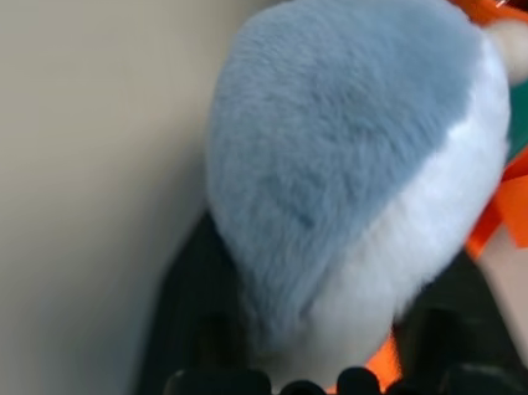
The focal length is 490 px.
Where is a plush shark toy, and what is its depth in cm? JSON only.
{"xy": [359, 159], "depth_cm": 8.4}
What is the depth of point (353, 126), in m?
0.086
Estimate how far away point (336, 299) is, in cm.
8.4
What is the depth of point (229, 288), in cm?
8.8
